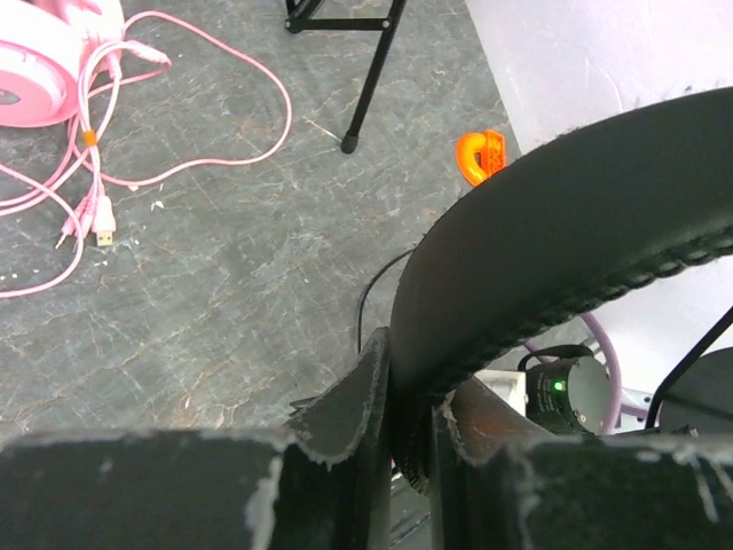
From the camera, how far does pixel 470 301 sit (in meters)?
0.081

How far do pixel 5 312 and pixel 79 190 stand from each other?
0.113 metres

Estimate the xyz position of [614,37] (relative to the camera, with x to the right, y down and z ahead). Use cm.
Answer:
(36.4, -35.0, 69.0)

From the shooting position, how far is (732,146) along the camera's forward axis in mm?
63

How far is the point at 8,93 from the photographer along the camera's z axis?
376mm

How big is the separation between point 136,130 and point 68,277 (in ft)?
0.497

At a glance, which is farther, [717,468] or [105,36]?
[105,36]

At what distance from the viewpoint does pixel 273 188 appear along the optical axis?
1.789 ft

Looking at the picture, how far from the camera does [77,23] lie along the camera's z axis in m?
0.389

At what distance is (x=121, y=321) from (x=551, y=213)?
1.421 ft

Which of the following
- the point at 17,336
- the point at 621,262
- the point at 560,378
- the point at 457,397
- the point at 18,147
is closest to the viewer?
the point at 621,262

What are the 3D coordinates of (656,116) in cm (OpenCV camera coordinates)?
(4.5, -2.4, 7.2)

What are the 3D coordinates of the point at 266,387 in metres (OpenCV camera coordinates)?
(-0.095, 0.109, 0.490)

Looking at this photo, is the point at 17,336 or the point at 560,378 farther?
the point at 17,336

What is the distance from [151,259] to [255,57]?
0.264 meters

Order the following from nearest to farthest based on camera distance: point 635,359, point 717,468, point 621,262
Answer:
point 717,468 < point 621,262 < point 635,359

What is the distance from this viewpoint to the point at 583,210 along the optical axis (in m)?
0.071

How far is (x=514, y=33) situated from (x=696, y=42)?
0.293m

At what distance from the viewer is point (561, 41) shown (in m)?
0.753

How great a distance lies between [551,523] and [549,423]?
362 millimetres

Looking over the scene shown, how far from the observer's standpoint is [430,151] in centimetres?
69.4

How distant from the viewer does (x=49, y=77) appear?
380 mm

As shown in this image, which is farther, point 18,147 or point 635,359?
point 635,359
